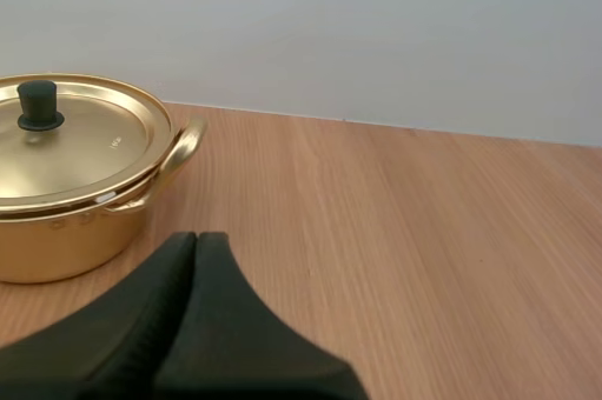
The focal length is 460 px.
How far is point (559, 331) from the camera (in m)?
0.288
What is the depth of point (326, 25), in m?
0.453
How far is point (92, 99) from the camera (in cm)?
32.7
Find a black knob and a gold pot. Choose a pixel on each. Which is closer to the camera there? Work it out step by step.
Black knob: at (38, 105), depth ≈ 27.7 cm
Gold pot: at (28, 173), depth ≈ 24.5 cm
Compare the depths: 24.5 < 27.7
Answer: gold pot
